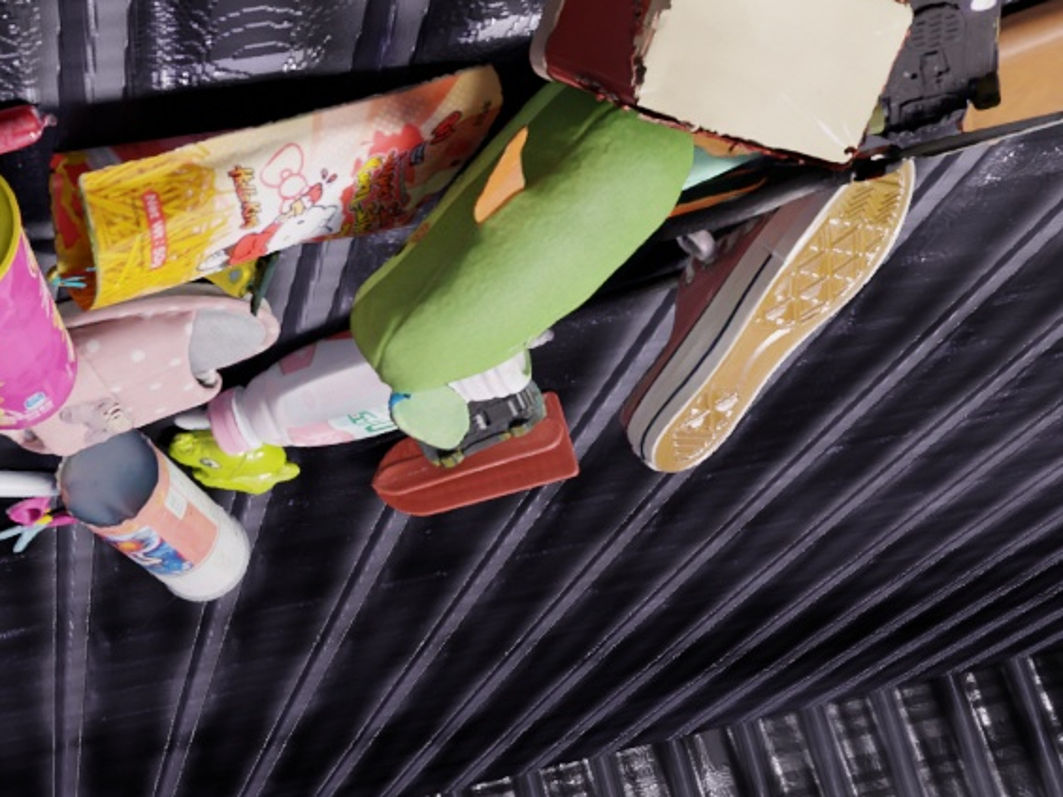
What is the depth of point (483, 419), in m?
1.172
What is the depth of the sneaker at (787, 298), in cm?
103.1
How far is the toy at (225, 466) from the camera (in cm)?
116.6
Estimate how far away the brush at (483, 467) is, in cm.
124.4
